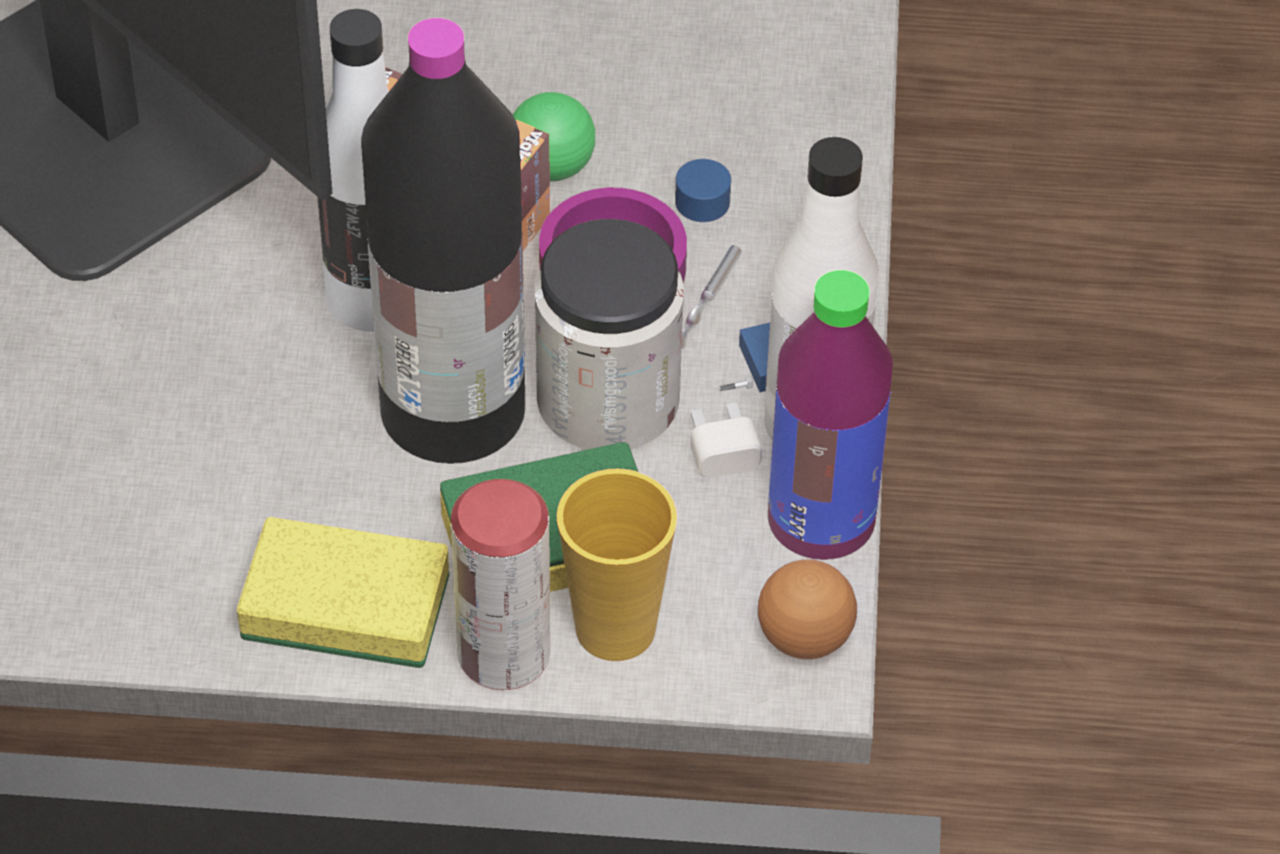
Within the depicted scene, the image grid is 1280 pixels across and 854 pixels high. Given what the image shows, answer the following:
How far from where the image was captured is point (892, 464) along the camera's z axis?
286.0 centimetres

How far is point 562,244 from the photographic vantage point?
1993 millimetres

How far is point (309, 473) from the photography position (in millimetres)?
2041

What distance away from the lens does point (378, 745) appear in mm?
2677

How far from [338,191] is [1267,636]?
1.048 meters

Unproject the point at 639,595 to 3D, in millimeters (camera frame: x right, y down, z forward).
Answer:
(0, 93, 1902)

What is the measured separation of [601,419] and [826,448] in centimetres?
16.1

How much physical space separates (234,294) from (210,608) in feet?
0.788

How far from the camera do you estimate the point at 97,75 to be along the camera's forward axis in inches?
84.61

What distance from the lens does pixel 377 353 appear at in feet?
6.607

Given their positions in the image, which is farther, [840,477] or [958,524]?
[958,524]

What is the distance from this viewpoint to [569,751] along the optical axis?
8.778 ft

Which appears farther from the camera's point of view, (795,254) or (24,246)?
(24,246)

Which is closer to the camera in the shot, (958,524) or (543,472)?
(543,472)

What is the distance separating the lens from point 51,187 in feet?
7.118

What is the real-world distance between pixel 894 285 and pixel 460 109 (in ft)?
3.870

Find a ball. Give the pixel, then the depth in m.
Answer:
(807,609), 1.919 m

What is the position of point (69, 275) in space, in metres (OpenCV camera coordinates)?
(-0.354, -0.094, 2.128)
